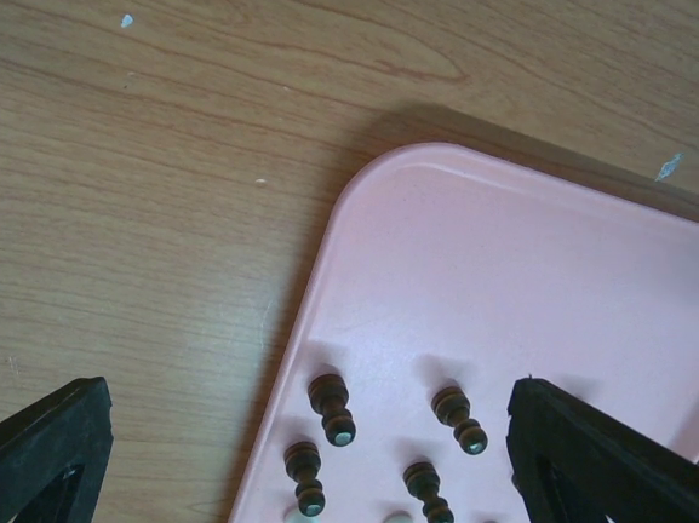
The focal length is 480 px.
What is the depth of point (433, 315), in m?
0.19
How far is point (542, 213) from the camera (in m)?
0.18
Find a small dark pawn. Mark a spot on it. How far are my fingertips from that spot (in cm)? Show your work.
Where the fingertips would meet: pixel (310, 407), depth ≈ 9.5 cm
Small dark pawn: pixel (328, 395), depth ≈ 18.4 cm
Forward = object depth - fingertip depth = 18.4 - 9.5 = 8.9 cm
Right of the fingertips ≈ 0.8 cm
Down from the fingertips ≈ 2.7 cm
Straight-line distance = √(forward² + right² + down²) = √(8.9² + 0.8² + 2.7²) = 9.3 cm
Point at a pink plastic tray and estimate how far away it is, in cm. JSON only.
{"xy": [474, 270], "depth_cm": 18.6}
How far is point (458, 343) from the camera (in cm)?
19.7
